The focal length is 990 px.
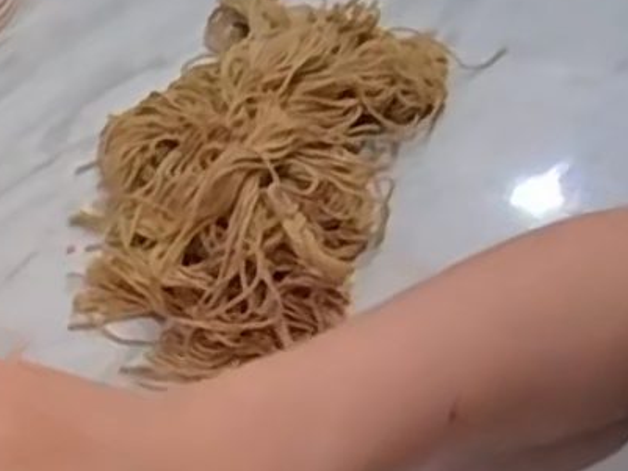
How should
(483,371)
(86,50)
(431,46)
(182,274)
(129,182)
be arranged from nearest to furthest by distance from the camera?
(483,371) < (182,274) < (129,182) < (431,46) < (86,50)

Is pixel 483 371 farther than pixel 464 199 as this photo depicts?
No

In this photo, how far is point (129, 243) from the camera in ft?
1.647

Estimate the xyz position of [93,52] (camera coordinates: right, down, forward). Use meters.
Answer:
(-0.146, -0.121, 0.637)

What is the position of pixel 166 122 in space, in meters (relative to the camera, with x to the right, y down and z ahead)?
(-0.080, -0.061, 0.527)

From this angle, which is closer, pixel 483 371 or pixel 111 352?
pixel 483 371

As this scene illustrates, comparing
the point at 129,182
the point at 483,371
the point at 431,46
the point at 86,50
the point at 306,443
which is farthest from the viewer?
the point at 86,50

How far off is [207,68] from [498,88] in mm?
175

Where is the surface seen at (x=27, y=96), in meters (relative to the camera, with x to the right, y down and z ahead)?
(-0.178, -0.086, 0.599)

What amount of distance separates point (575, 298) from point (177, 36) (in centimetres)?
33.8

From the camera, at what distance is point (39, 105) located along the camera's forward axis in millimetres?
591

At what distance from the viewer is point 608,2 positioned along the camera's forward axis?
644 mm

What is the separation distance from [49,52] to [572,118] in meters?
0.332

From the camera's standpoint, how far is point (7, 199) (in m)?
0.542

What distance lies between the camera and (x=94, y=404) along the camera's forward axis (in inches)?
10.78

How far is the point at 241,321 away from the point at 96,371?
0.076m

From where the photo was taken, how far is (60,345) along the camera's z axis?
1.554 feet

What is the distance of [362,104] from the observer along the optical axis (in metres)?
0.531

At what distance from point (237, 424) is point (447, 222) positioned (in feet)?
0.893

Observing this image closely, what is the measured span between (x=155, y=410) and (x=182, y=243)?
19.6 cm

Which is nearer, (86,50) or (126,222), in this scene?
(126,222)

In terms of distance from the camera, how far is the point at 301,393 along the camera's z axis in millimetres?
311

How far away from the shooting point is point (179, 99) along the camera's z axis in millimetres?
530
